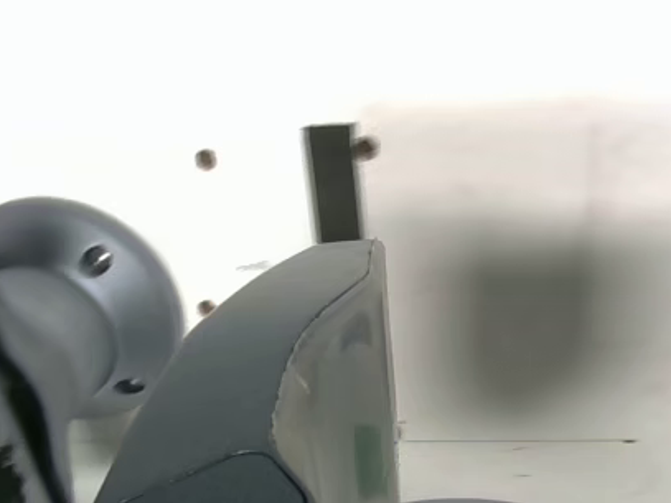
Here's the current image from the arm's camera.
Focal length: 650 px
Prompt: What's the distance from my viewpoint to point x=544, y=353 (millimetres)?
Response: approx. 276mm

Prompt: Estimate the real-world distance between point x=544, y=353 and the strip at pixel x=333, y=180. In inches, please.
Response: approx. 4.7in

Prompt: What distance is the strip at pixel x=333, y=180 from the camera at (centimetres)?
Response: approx. 26.0cm

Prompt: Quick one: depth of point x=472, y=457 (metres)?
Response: approx. 0.301m

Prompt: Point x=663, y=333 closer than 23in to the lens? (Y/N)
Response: Y

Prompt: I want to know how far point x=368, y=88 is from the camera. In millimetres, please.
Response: approx. 246mm

